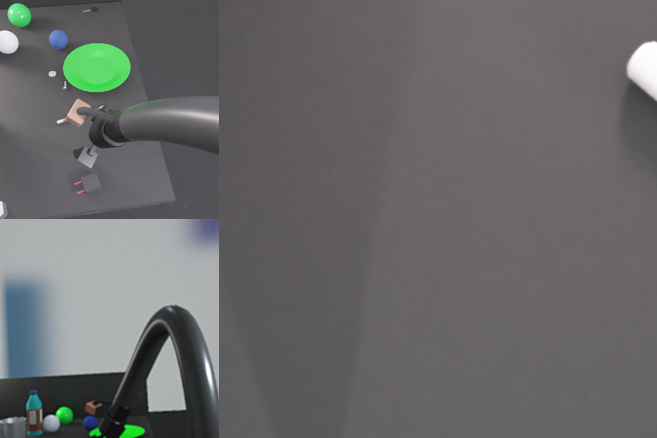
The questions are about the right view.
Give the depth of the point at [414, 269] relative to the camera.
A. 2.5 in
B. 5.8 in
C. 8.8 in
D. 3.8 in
B
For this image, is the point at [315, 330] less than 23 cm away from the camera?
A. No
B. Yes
B
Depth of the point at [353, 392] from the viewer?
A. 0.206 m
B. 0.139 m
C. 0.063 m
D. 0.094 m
B
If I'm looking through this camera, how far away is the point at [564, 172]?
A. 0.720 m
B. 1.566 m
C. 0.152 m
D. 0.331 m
C
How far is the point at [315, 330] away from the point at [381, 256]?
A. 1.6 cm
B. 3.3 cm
A
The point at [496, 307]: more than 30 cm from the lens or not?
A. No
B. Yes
A
